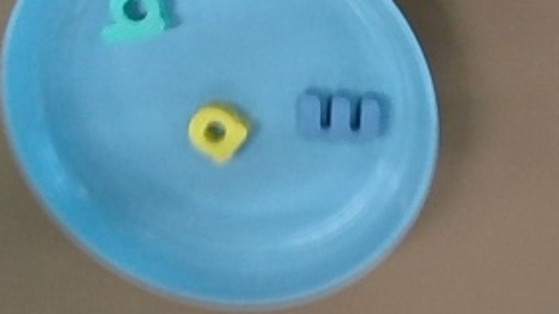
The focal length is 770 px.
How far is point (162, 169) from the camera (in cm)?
37.8
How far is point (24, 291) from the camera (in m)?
0.421
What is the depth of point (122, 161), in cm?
37.6
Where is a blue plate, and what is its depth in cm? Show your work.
Location: (180, 8)
Endpoints: (18, 3), (421, 204)
Size in the image = sqrt((421 - 18)**2 + (204 - 3)**2) = 450 px
True size ~ 19.7 cm
Distance from the camera = focal length * true size / size in the image = 770 * 19.7 / 450 = 33.7 cm
